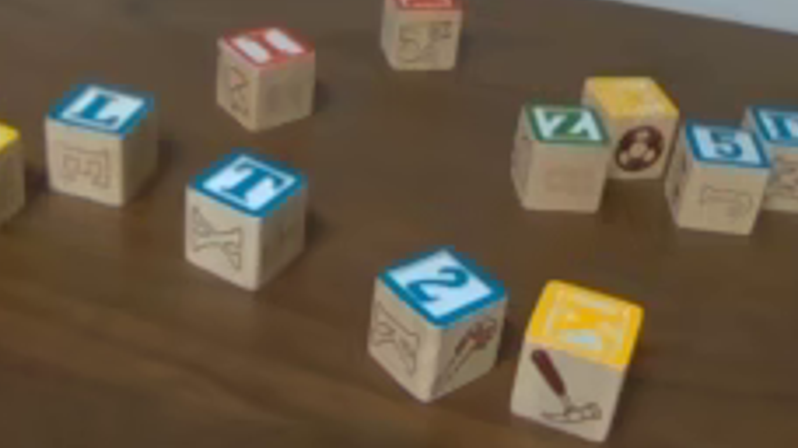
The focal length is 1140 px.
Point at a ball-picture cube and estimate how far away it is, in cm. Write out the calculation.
Pixel: (99, 131)
Endpoints: (103, 85), (103, 201)
Span in pixels = 201 − 85 = 116 px
Physical span ≈ 4.2 cm
Depth = focal length × physical span ÷ span in pixels = 1140 × 4.2 ÷ 116 = 41.3 cm
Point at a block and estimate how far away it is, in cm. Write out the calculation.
Pixel: (442, 299)
Endpoints: (386, 271), (485, 370)
Span in pixels = √((485 − 386)² + (370 − 271)²) = 140 px
Physical span ≈ 4.3 cm
Depth = focal length × physical span ÷ span in pixels = 1140 × 4.3 ÷ 140 = 35.0 cm
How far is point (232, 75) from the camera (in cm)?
45.8
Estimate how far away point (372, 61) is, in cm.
52.4
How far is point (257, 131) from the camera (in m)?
0.461
